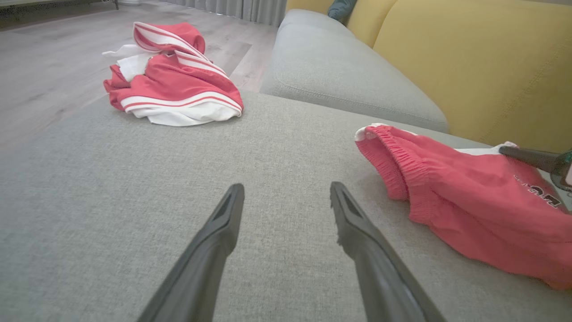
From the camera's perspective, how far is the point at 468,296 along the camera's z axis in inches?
6.63

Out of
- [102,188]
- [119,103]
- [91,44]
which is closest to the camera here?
[102,188]

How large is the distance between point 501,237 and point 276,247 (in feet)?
0.613

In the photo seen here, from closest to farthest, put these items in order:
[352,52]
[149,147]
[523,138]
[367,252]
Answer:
[367,252] < [149,147] < [523,138] < [352,52]

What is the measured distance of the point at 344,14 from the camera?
1995mm

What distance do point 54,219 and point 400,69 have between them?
4.081 feet

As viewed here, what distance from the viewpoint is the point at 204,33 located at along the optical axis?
6.905 ft

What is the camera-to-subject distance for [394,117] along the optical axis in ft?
1.946

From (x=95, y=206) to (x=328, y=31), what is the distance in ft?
4.908

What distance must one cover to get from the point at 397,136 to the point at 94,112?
36.2 cm

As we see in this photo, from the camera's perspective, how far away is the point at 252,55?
6.068 ft

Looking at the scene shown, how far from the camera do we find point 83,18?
69.59 inches

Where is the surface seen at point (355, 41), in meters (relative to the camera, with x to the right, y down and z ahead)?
(0.404, -0.743, 1.245)

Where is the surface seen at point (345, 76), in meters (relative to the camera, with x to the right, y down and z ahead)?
(0.173, -0.271, 0.629)

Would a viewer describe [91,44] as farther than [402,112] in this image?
Yes

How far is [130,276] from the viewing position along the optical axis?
0.455 ft

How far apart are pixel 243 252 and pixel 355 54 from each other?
964 mm

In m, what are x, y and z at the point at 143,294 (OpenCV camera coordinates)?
(-0.089, 0.078, 0.133)

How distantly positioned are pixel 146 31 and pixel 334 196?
0.367 m

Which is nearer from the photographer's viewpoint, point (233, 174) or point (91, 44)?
point (233, 174)

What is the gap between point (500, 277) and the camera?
186 millimetres

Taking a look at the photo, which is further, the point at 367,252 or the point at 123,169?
the point at 123,169

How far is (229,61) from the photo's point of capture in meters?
1.603
